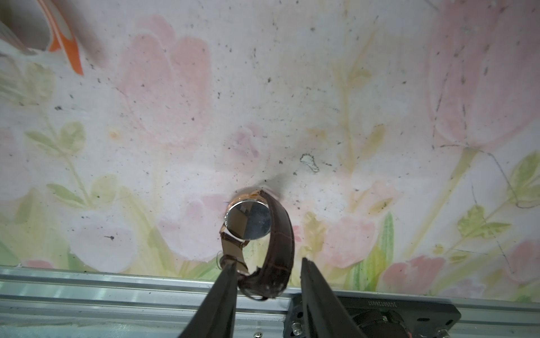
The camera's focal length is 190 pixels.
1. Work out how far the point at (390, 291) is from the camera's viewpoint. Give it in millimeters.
It's 212 millimeters away.
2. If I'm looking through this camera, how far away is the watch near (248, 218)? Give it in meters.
Roughly 0.151 meters from the viewpoint.
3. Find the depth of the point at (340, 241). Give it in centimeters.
Approximately 17.6 centimeters.
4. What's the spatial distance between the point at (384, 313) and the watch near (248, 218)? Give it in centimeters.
Just about 18.9 centimeters.
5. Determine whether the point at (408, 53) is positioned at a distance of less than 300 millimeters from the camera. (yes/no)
Yes.
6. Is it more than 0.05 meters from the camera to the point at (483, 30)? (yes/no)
Yes.
